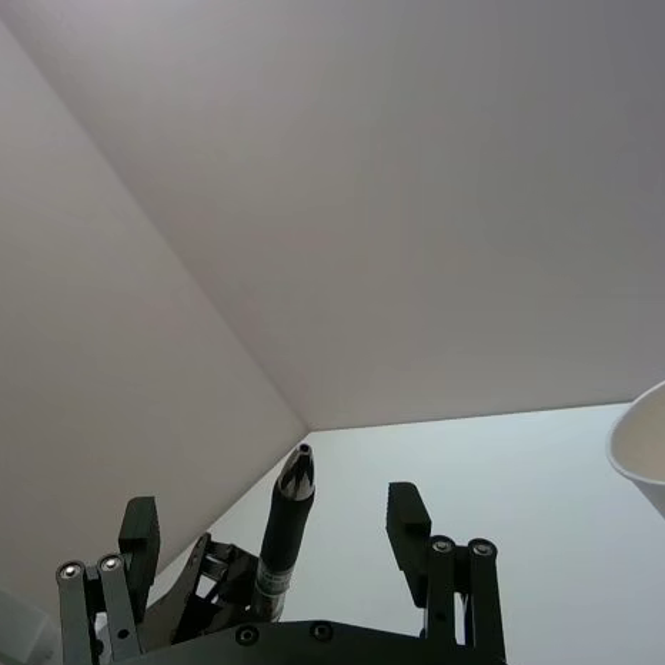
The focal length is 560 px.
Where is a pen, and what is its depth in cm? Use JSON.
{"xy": [286, 532], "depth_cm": 16.3}
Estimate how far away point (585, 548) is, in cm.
37.6
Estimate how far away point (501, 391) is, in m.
0.587
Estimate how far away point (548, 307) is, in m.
0.483
